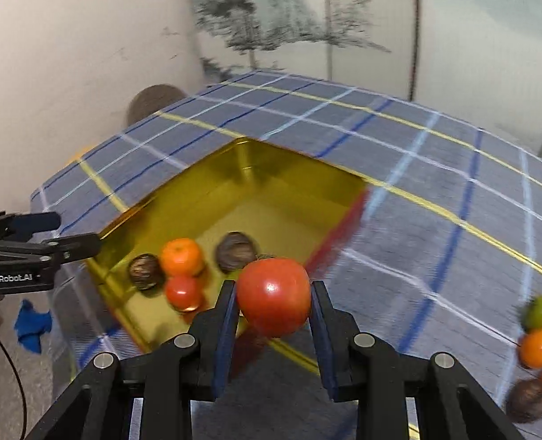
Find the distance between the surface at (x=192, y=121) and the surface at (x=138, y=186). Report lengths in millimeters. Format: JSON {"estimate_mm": 211}
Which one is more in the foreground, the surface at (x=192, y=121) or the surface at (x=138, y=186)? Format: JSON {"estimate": "surface at (x=138, y=186)"}
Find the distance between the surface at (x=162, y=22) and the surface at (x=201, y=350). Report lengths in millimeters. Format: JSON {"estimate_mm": 1939}
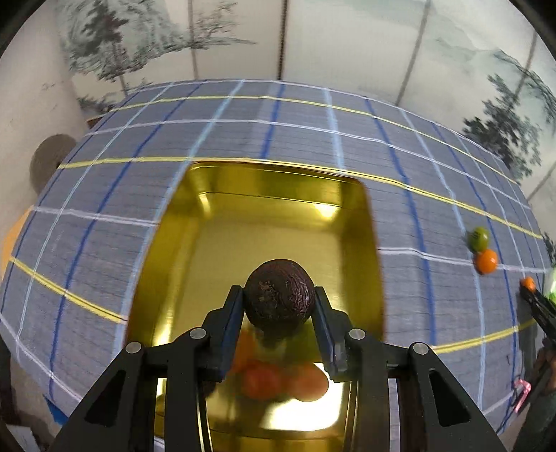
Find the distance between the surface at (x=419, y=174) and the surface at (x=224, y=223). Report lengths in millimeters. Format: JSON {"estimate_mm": 309}
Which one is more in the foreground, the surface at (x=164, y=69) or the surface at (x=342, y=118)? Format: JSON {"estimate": "surface at (x=342, y=118)"}
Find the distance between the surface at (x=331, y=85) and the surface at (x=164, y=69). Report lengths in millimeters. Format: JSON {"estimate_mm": 852}
